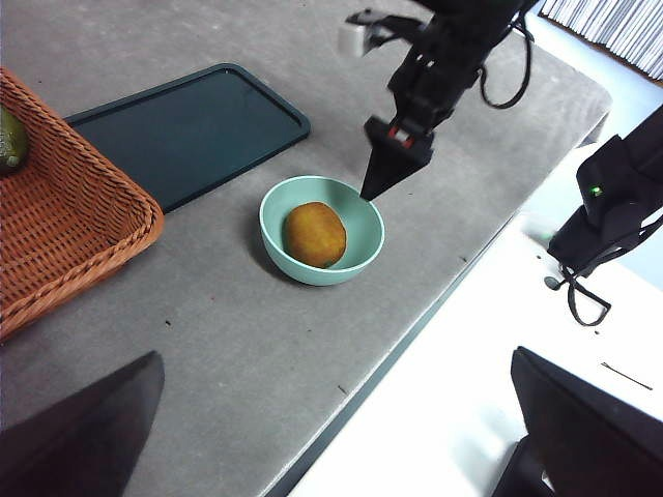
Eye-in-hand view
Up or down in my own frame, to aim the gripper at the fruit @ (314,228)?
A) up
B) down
B

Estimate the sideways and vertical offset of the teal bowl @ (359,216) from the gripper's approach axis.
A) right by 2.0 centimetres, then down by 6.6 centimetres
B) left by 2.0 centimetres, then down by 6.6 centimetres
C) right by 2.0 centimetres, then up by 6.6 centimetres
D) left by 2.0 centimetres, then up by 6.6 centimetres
A

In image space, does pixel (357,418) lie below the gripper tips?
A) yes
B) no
A

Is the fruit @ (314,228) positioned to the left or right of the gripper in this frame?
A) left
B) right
A

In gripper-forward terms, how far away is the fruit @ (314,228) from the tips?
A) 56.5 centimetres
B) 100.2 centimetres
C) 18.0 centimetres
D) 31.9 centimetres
D

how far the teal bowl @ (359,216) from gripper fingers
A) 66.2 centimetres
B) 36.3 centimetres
B

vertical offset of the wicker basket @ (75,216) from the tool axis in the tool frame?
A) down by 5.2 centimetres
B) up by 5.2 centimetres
A

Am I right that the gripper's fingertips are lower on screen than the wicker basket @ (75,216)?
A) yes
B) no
A

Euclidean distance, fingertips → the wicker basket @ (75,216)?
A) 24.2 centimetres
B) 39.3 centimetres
B

